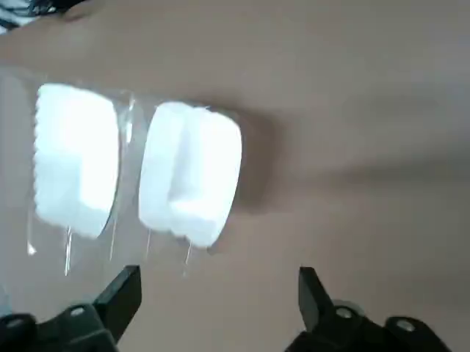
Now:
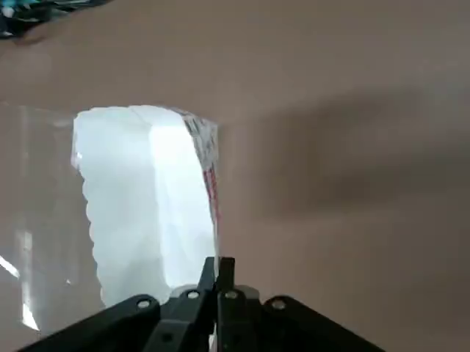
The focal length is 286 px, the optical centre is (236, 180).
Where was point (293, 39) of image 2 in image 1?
[332, 32]
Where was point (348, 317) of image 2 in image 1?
[372, 305]
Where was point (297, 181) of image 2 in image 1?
[329, 172]
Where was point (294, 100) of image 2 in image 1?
[330, 92]
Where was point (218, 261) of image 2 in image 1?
on the gripper
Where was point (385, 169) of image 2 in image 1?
[419, 163]
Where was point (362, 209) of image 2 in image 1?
[393, 201]
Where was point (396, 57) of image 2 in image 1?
[438, 51]
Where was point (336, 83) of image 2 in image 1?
[374, 77]
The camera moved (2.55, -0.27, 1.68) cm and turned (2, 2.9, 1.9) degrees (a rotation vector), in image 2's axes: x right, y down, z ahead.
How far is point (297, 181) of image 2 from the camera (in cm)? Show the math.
Same point in image 1: (329, 172)
Lens distortion: small
Without the rotation = (329, 172) rotated by (-2, -2.9, -1.9) degrees = (313, 179)
Shift in x = 313 - 297 = 16 px
Pixels from centre = 313 - 236 = 77 px
Depth = (focal length * move right - pixels from centre * move ahead) / shift = (286 * 2.55 - 77 * 1.68) / 16 = (729.3 - 129.36) / 16 = 599.94 / 16 = 37.5 cm
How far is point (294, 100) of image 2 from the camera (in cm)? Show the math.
Same point in image 1: (330, 92)
Lens distortion: small
Without the rotation = (330, 92) rotated by (-2, -2.9, -1.9) degrees = (311, 101)
Shift in x = 311 - 294 = 17 px
Pixels from centre = 311 - 236 = 75 px
Depth = (focal length * move right - pixels from centre * move ahead) / shift = (286 * 2.55 - 75 * 1.68) / 17 = (729.3 - 126) / 17 = 603.3 / 17 = 35.5 cm
